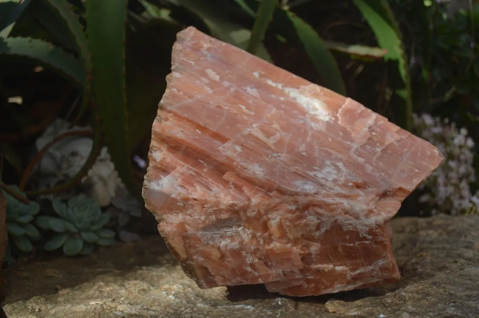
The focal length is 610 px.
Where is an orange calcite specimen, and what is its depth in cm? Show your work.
Pixel: (275, 175)
Edges: (160, 111), (399, 276)
Apparent size = √((399 - 160)² + (276 - 111)²) = 290 px
True size ≈ 22.6 cm
Depth = focal length · true size / apparent size = 610 · 22.6 / 290 = 47.5 cm
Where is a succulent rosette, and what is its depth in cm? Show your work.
Pixel: (77, 226)
Edges: (37, 223), (114, 232)
Apparent size = √((114 - 37)² + (232 - 223)²) = 78 px
True size ≈ 7.4 cm
Depth = focal length · true size / apparent size = 610 · 7.4 / 78 = 57.9 cm
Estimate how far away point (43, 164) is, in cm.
65.3
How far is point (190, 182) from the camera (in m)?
0.458
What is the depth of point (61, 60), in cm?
55.9
